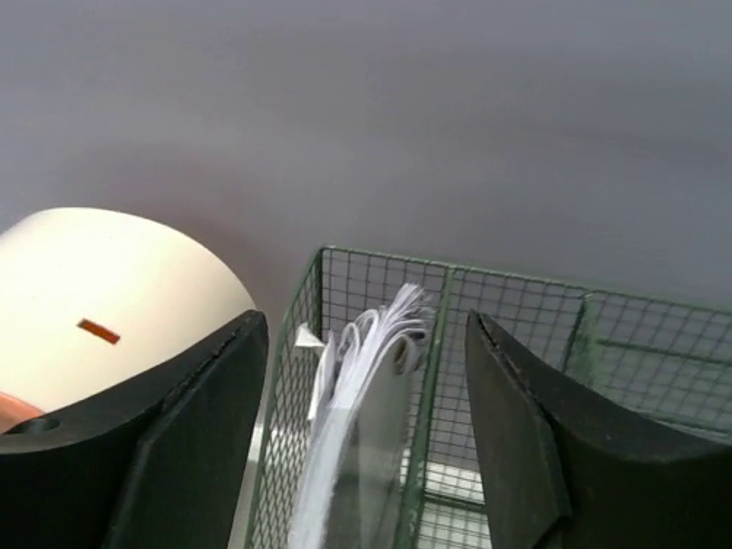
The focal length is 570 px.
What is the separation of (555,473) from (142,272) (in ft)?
1.10

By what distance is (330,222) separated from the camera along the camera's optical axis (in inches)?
17.45

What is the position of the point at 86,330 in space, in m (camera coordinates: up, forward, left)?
(-0.030, 0.316, 0.151)

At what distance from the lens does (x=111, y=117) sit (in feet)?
1.42

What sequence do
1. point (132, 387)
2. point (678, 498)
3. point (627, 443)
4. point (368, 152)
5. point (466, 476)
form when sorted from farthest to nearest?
1. point (466, 476)
2. point (368, 152)
3. point (132, 387)
4. point (627, 443)
5. point (678, 498)

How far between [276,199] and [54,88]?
184 millimetres

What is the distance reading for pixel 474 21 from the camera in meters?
0.34

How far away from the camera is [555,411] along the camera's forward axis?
0.08 m

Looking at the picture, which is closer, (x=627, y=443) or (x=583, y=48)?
(x=627, y=443)

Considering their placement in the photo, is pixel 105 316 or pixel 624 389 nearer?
pixel 105 316

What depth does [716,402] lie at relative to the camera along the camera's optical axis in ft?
1.42

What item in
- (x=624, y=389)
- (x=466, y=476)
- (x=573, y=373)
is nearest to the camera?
(x=573, y=373)

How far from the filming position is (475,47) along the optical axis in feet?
1.16

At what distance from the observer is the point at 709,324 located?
0.40m

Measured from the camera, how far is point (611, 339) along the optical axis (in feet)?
1.36

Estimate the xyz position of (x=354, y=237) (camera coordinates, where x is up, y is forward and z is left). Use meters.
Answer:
(0.029, 0.446, 0.009)

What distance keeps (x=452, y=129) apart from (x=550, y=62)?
0.07m

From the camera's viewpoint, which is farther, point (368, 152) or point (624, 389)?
point (624, 389)

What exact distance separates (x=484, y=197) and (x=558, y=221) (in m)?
0.06

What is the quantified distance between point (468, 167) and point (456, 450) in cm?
26.9

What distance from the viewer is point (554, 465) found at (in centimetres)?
7.2

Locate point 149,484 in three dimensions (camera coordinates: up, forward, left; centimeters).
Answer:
(-2.8, 7.9, 2.9)

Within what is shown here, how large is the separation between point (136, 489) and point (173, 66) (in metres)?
0.39
